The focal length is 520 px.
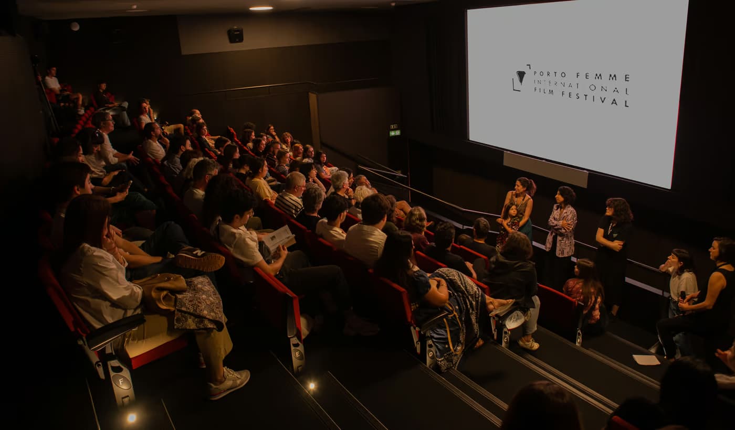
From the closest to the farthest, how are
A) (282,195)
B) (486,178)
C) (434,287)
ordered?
1. (434,287)
2. (282,195)
3. (486,178)

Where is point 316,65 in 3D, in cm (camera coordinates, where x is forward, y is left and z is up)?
(1162, 113, 334)

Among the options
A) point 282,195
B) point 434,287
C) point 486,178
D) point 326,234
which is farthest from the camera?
point 486,178

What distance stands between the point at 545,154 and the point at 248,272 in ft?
17.3

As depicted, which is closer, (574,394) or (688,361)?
(688,361)

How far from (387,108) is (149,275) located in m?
8.42

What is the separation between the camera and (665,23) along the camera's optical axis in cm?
523

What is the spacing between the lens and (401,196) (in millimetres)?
9406

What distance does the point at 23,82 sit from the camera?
4.76m

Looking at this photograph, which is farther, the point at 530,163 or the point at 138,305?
the point at 530,163

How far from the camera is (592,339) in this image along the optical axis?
4254mm

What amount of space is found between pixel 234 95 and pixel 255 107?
1.58ft

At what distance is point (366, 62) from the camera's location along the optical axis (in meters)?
12.2

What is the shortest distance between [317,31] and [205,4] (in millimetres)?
4354

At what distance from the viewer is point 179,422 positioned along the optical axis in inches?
103

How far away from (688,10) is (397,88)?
20.6 ft

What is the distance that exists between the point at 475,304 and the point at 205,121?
28.1ft

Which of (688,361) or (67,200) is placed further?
(67,200)

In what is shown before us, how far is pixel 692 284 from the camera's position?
164 inches

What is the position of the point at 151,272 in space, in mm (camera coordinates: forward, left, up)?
(2971, 1232, -331)

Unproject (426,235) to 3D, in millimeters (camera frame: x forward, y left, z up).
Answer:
(4801, -545, -191)

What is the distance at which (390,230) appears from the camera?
3086mm

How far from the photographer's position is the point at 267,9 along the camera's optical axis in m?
9.59
